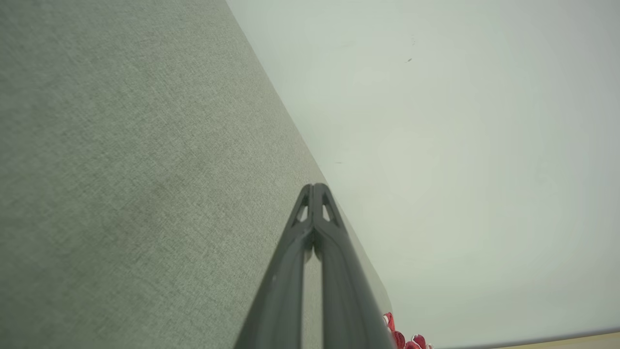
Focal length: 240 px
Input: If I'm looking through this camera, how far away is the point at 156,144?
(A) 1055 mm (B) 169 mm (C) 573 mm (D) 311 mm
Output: (B) 169 mm
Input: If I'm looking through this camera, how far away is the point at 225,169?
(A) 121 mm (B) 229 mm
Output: (B) 229 mm
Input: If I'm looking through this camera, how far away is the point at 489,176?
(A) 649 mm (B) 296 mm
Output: (A) 649 mm
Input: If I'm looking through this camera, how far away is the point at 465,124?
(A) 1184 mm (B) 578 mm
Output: (B) 578 mm
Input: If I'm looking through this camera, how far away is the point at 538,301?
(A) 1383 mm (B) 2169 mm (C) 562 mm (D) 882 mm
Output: (D) 882 mm
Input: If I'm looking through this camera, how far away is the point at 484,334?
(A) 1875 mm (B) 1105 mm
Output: (B) 1105 mm
